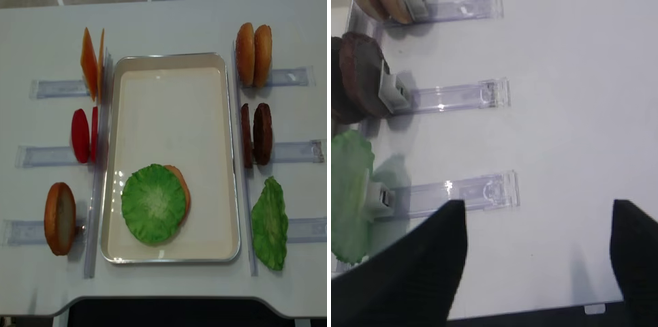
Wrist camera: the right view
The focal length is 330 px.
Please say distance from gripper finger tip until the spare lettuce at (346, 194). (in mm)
223
